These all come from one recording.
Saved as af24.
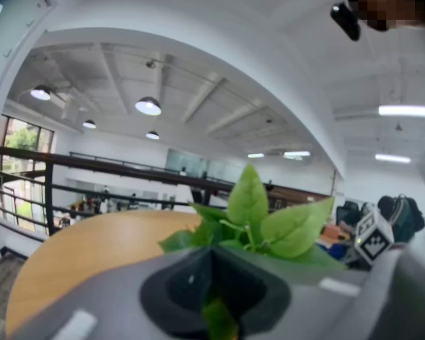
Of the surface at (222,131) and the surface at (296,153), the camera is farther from the surface at (222,131).
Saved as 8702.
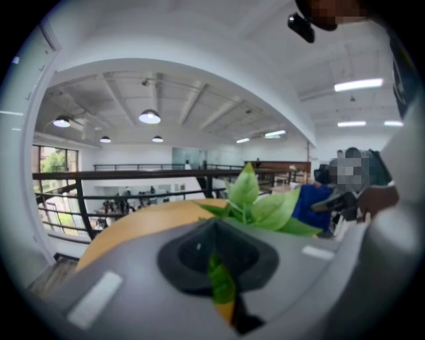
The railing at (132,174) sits 0.73 meters from the camera.
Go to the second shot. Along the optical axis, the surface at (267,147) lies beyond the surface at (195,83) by 3.62 meters.
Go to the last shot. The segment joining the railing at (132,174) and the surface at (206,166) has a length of 6.10 meters.
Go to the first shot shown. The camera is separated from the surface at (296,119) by 1.63 meters.
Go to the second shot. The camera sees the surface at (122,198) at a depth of 0.72 meters.
